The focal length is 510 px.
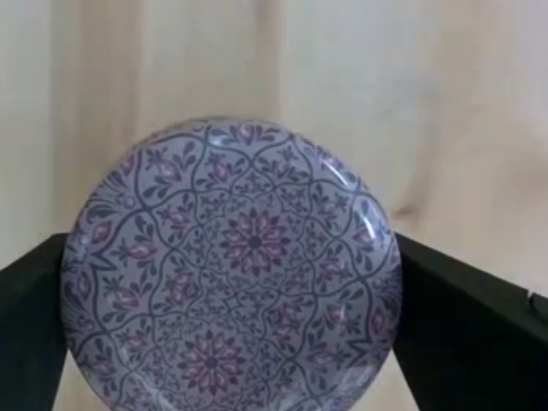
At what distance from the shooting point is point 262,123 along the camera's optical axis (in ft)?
0.293

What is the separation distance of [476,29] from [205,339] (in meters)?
0.126

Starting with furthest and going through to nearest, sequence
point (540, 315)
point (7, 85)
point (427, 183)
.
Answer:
1. point (427, 183)
2. point (7, 85)
3. point (540, 315)

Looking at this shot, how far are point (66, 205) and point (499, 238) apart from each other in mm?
135

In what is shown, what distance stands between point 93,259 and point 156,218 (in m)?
0.013

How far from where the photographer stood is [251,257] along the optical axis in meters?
0.089

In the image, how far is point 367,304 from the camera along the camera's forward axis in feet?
0.304

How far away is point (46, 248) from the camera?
0.298 feet

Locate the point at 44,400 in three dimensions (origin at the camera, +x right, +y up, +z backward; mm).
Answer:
(-39, -33, -84)

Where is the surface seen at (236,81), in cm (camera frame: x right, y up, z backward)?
(-1.1, 3.7, -15.3)

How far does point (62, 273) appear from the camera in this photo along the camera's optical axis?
0.285 feet

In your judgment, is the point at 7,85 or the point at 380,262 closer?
the point at 380,262

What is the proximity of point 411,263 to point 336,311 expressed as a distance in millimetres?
16

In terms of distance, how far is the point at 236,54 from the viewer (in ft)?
0.498

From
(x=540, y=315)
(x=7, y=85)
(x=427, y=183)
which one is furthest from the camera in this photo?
(x=427, y=183)

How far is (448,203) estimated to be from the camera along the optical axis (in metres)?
0.169

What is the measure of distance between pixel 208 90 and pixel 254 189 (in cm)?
7.4

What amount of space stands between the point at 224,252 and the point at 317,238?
0.016m

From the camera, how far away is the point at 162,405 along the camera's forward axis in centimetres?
9.0

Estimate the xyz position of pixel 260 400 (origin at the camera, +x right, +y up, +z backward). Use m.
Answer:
(-0.003, -0.034, -0.093)

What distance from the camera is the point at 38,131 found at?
0.147 m

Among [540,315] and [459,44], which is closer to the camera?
[540,315]
